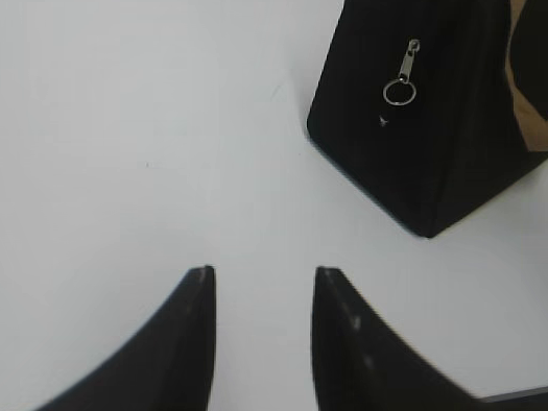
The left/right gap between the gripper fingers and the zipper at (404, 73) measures 109 millimetres to the right.
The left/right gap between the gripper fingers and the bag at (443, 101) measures 132 millimetres to the right.
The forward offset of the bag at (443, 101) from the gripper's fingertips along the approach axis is 263 millimetres.
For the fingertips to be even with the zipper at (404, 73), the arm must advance 286 millimetres.
